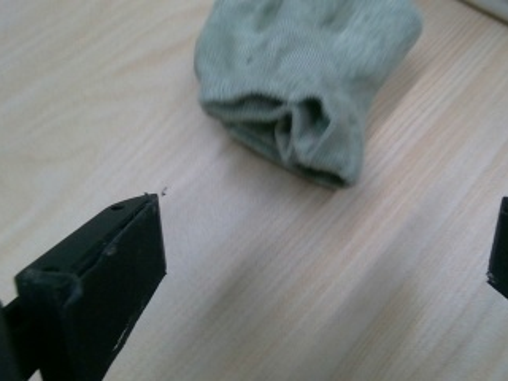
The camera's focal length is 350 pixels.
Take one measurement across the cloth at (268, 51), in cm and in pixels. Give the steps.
Actual size: about 7.0 cm
Edge pixels: (205, 24), (373, 96)
Size in pixels = sqrt((373 - 205)^2 + (96 - 24)^2) = 183 px
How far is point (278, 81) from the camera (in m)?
0.111
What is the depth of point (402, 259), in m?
0.128
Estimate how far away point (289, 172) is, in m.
0.141
